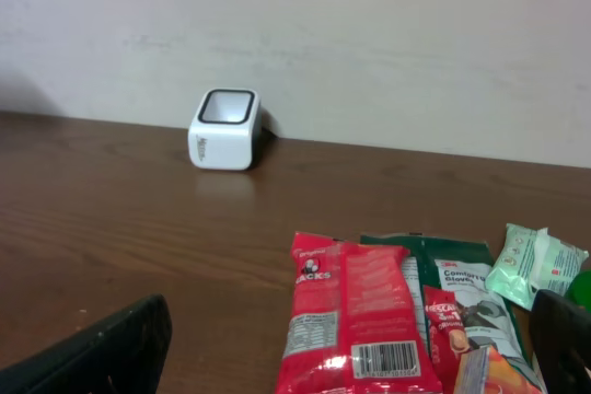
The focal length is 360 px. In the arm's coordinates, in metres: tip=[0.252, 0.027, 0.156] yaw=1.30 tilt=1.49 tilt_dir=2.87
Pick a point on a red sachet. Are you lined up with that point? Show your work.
Red sachet: pixel (448, 317)
Where the gripper would land if lowered straight down: below the image
Error right in the image ≈ 0.084 m
Error up in the image ≈ 0.131 m
Image right, in the arm's axes = (cos(yaw), sin(yaw)) = (cos(1.30), sin(1.30)) = (0.267, 0.964)
Image up, in the arm's axes = (-sin(yaw), cos(yaw)) = (-0.964, 0.267)
Move = error right × image right + error up × image up = 0.084 × (0.267, 0.964) + 0.131 × (-0.964, 0.267) = (-0.104, 0.116) m
New position = tip + move = (0.252, 0.027) + (-0.104, 0.116) = (0.148, 0.143) m
Distance to move = √((-0.104)² + 0.116²) = 0.156 m
Lined up (within 0.02 m)? 0.156 ≥ 0.02, so no
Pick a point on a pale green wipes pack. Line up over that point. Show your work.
Pale green wipes pack: pixel (536, 263)
Where the gripper would land if lowered straight down: below the image
Error right in the image ≈ 0.185 m
Error up in the image ≈ 0.198 m
Image right, in the arm's axes = (cos(yaw), sin(yaw)) = (cos(1.30), sin(1.30)) = (0.267, 0.964)
Image up, in the arm's axes = (-sin(yaw), cos(yaw)) = (-0.964, 0.267)
Move = error right × image right + error up × image up = 0.185 × (0.267, 0.964) + 0.198 × (-0.964, 0.267) = (-0.141, 0.231) m
New position = tip + move = (0.252, 0.027) + (-0.141, 0.231) = (0.111, 0.258) m
Distance to move = √((-0.141)² + 0.231²) = 0.271 m
Lined up already (within 0.02 m)? 0.271 ≥ 0.02, so no
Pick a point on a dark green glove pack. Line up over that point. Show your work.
Dark green glove pack: pixel (472, 286)
Where the gripper would land if lowered straight down: below the image
Error right in the image ≈ 0.120 m
Error up in the image ≈ 0.179 m
Image right, in the arm's axes = (cos(yaw), sin(yaw)) = (cos(1.30), sin(1.30)) = (0.267, 0.964)
Image up, in the arm's axes = (-sin(yaw), cos(yaw)) = (-0.964, 0.267)
Move = error right × image right + error up × image up = 0.120 × (0.267, 0.964) + 0.179 × (-0.964, 0.267) = (-0.141, 0.163) m
New position = tip + move = (0.252, 0.027) + (-0.141, 0.163) = (0.111, 0.190) m
Distance to move = √((-0.141)² + 0.163²) = 0.216 m
Lined up already (within 0.02 m)? 0.216 ≥ 0.02, so no
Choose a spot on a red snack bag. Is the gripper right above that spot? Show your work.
Red snack bag: pixel (347, 317)
Where the gripper would land if lowered straight down: below the image
Error right in the image ≈ 0.005 m
Error up in the image ≈ 0.118 m
Image right, in the arm's axes = (cos(yaw), sin(yaw)) = (cos(1.30), sin(1.30)) = (0.267, 0.964)
Image up, in the arm's axes = (-sin(yaw), cos(yaw)) = (-0.964, 0.267)
Move = error right × image right + error up × image up = 0.005 × (0.267, 0.964) + 0.118 × (-0.964, 0.267) = (-0.112, 0.036) m
New position = tip + move = (0.252, 0.027) + (-0.112, 0.036) = (0.140, 0.063) m
Distance to move = √((-0.112)² + 0.036²) = 0.118 m
Lined up (within 0.02 m)? 0.118 ≥ 0.02, so no
